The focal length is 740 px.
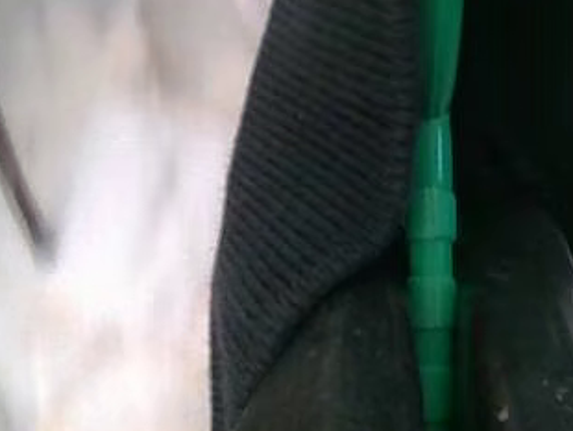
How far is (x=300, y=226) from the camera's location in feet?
0.249

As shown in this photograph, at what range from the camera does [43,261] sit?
0.926 m

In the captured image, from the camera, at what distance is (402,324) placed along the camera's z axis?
6.7cm

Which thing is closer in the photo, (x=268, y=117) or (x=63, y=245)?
(x=268, y=117)

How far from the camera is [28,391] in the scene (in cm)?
87.5

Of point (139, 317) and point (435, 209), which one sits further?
point (139, 317)

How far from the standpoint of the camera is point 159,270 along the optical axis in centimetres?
87.9

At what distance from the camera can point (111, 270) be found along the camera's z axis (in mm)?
896

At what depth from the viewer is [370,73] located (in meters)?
0.072

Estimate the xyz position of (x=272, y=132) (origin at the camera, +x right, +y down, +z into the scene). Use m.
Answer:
(-0.001, -0.009, 0.080)

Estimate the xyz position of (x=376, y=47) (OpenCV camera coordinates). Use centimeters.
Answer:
(0.9, -1.6, 7.1)

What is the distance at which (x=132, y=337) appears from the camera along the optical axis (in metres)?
0.860

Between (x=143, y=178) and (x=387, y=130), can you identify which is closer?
(x=387, y=130)

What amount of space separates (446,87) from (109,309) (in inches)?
33.17
